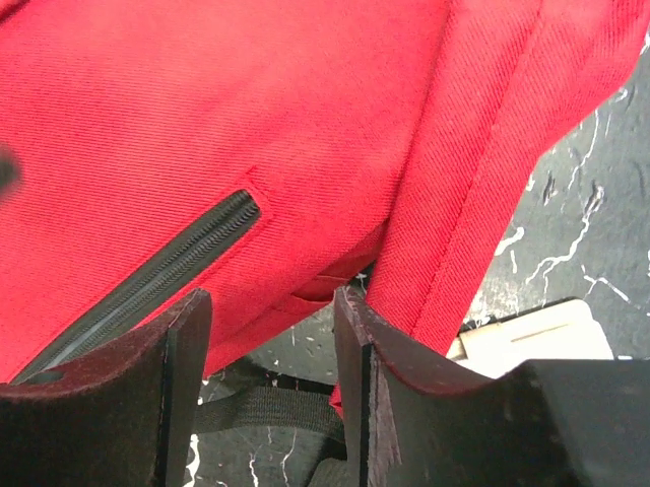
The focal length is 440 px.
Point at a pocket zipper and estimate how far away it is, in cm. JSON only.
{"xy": [207, 238], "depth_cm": 16.5}
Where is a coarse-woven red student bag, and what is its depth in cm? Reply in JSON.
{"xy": [264, 144], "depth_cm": 15.7}
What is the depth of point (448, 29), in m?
0.128
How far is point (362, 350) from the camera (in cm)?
9.1
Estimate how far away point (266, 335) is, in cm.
19.3
